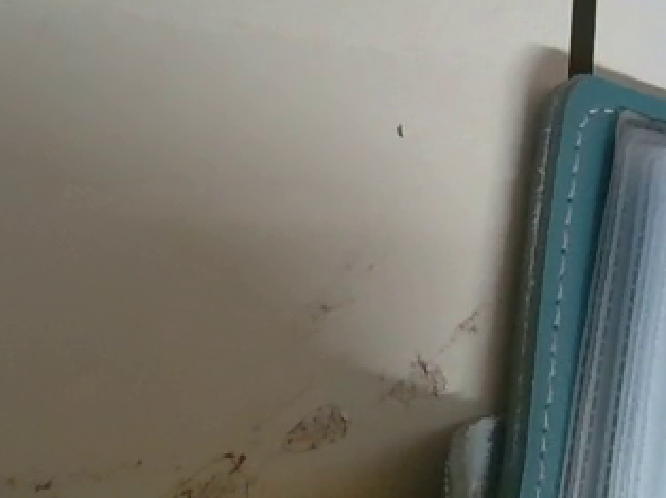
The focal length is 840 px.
In this image, the surface at <601, 143> is behind the surface at <41, 22> by roughly 2 centimetres.
The camera's distance to the surface at <541, 41> comes out to 10 centimetres.
The straight-line distance between the surface at <535, 126> and the surface at <223, 96> is 4 centimetres.
Measured from the camera, the surface at <535, 126> is 10 centimetres away.
From where the picture was taken, the surface at <242, 374> is about 8 centimetres away.
Along the camera's viewing axis, the surface at <223, 96> is 8 centimetres out.
